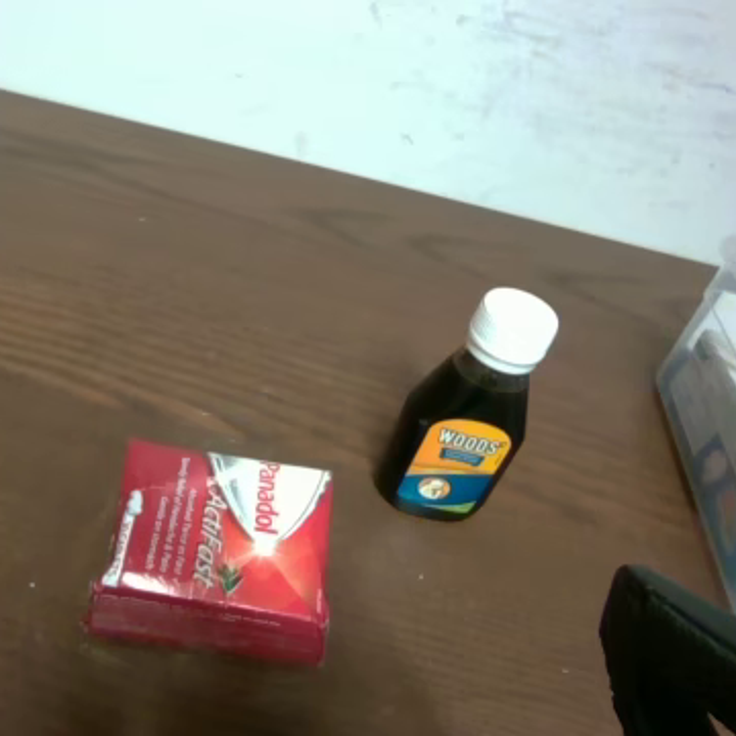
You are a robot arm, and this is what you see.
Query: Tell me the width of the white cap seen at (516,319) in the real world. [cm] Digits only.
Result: 2.9
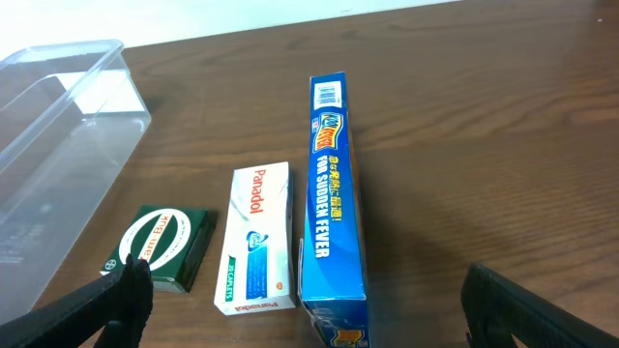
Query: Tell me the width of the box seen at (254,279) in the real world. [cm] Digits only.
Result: 4.9
